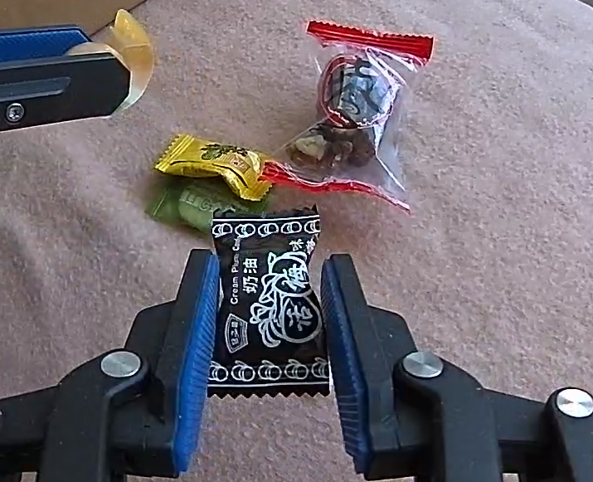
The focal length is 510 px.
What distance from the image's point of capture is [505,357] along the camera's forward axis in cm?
16.5

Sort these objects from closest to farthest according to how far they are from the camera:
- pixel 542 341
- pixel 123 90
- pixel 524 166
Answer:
pixel 123 90 < pixel 542 341 < pixel 524 166

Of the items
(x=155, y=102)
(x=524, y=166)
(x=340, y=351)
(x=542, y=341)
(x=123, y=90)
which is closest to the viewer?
(x=340, y=351)

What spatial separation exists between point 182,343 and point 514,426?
5.8 cm

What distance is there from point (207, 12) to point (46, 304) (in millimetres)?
171

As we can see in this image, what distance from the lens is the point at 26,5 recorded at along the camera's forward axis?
0.644 feet

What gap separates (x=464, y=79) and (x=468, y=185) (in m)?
0.058

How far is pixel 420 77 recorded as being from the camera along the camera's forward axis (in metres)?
0.223

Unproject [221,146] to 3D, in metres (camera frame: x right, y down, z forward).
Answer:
(-0.030, -0.038, 0.200)

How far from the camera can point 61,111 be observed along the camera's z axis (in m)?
0.127

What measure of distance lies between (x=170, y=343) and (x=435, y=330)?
10.9 centimetres

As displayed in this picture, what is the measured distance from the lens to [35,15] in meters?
0.205

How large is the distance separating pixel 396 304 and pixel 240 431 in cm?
6.8

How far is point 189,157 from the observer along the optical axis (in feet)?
0.639

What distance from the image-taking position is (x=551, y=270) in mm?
178

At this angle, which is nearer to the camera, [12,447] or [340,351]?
[12,447]

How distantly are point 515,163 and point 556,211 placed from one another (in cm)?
2.7

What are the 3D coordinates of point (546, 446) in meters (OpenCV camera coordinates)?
(0.040, 0.035, 0.070)

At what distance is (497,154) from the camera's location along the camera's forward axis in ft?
0.664

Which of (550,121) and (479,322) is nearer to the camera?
(479,322)

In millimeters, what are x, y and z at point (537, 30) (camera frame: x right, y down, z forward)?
(132, -106, 235)

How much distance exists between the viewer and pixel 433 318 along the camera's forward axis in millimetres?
173

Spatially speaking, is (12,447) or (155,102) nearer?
(12,447)
